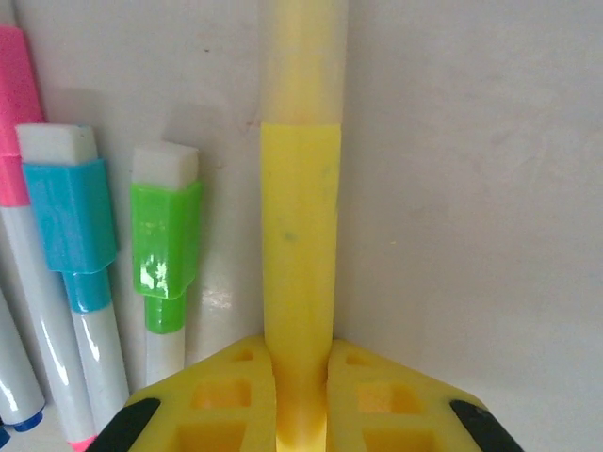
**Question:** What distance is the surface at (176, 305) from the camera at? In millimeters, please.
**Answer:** That's 82 mm.

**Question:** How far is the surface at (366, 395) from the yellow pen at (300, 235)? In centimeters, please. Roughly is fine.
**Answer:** approx 3 cm

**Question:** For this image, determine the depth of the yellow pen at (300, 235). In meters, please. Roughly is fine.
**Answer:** Around 0.07 m.

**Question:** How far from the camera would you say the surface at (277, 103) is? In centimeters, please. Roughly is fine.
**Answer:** Looks like 6 cm.

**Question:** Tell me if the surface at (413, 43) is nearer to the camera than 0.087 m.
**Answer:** yes

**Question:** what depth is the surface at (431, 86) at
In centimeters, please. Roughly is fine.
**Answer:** 7 cm from the camera.

